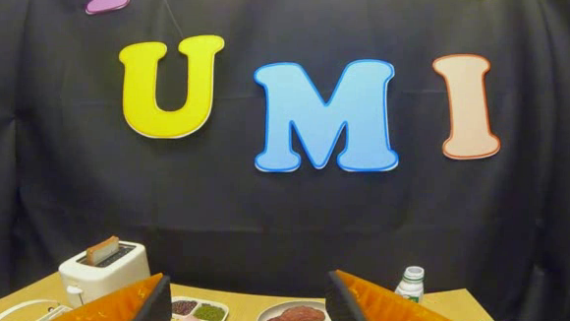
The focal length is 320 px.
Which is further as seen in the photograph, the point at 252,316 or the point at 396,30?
the point at 396,30

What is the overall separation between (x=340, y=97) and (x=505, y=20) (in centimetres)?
63.7

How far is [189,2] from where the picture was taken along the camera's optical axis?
2.579ft

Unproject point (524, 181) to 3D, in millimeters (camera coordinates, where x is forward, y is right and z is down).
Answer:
(731, 685, 74)

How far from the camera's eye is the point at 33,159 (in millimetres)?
809

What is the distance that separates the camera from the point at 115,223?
798mm

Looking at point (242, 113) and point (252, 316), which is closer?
point (252, 316)

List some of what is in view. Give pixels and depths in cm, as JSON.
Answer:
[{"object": "small bottle", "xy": [411, 283], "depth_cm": 49.6}, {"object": "white toaster", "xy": [103, 270], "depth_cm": 51.0}]

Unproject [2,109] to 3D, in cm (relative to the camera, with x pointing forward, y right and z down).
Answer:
(75.1, -93.0, -18.7)

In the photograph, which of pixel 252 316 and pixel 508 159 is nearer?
pixel 252 316

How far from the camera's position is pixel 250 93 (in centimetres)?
77.6

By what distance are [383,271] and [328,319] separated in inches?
9.00

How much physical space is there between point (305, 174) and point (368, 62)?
0.36 meters

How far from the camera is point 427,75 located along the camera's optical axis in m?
0.75

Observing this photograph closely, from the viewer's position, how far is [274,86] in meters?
0.77

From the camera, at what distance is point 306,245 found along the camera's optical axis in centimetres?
77.3

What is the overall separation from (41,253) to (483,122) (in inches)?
56.67

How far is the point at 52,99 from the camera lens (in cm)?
79.7
